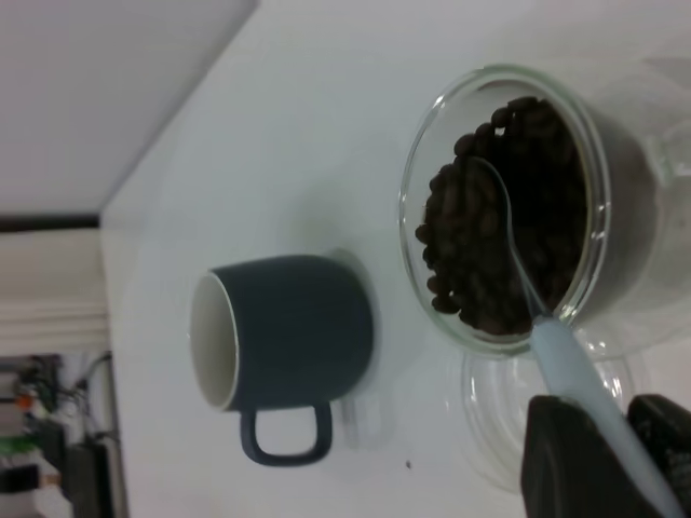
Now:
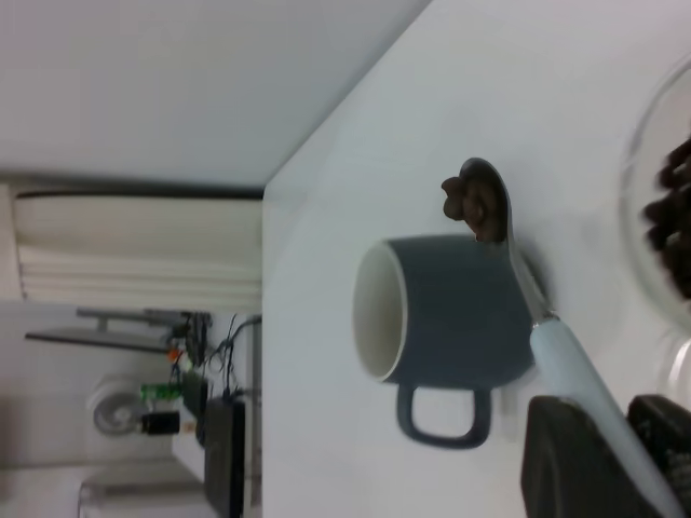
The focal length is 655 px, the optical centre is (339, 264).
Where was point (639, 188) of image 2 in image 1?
[410, 217]
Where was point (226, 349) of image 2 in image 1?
[79, 390]
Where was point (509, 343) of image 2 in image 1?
[339, 357]
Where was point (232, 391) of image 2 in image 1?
[91, 434]
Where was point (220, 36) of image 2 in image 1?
[30, 71]
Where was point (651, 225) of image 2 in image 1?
[423, 246]
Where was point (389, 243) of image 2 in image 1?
[215, 272]
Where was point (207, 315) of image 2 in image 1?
[55, 356]
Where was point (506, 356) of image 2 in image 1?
[338, 370]
